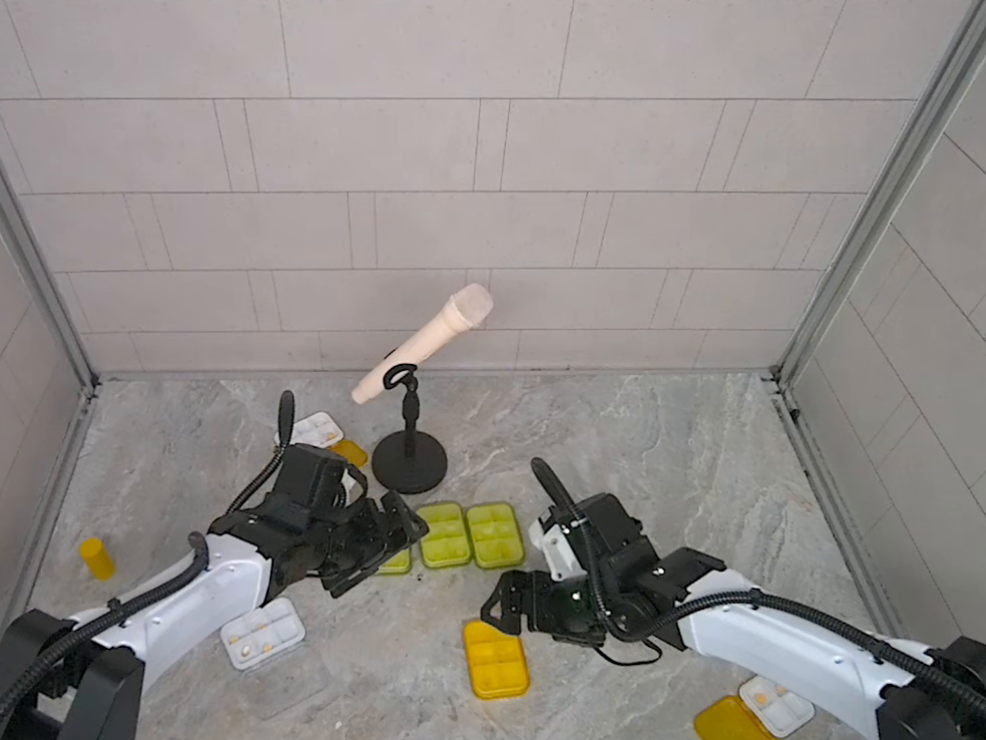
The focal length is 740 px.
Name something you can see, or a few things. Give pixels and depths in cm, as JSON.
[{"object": "clear pillbox white tray", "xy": [273, 652], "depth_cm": 90.2}, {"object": "beige microphone", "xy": [418, 345], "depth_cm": 91.9}, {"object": "black microphone stand", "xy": [412, 460], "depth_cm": 110.2}, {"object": "yellow pillbox", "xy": [728, 726], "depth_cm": 86.0}]
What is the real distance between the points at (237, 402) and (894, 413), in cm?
95.7
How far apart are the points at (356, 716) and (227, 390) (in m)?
0.58
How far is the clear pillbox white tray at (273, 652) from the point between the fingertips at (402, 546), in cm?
20.6
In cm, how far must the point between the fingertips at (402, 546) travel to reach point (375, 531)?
10.7
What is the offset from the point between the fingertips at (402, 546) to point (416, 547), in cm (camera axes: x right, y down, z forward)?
1.8, 2.0, 12.1
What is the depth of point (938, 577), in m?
0.93
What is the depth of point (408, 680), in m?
0.90
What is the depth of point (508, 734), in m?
0.85
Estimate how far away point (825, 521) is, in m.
1.05
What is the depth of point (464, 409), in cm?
118.9
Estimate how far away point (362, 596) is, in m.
0.97
